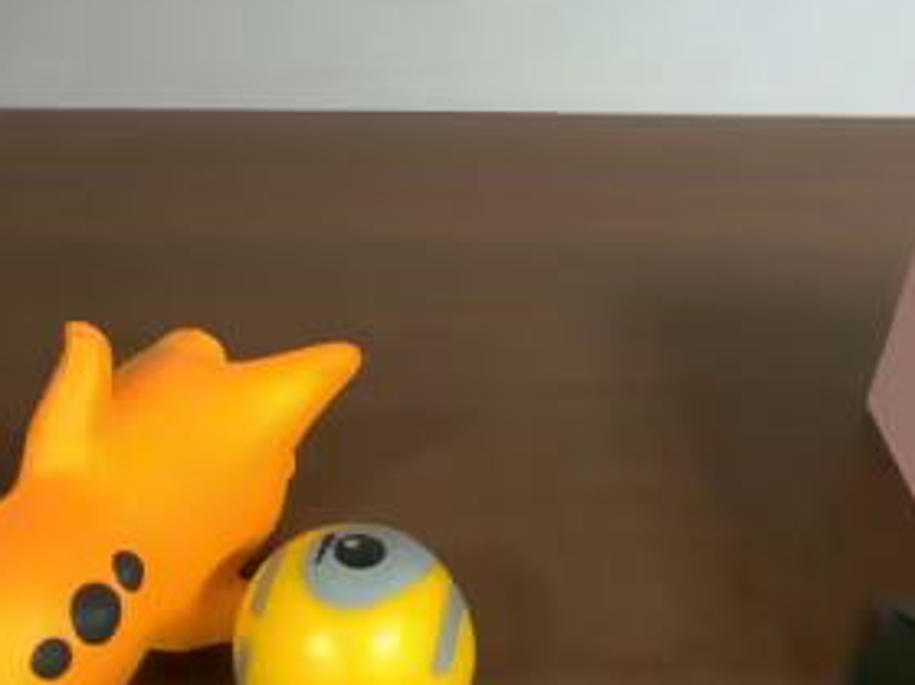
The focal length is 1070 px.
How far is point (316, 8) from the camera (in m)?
0.588
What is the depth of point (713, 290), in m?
0.451
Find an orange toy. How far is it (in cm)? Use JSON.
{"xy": [80, 578], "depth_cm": 24.4}
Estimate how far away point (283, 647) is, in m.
0.244
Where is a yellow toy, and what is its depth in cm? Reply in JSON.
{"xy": [352, 640], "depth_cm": 23.9}
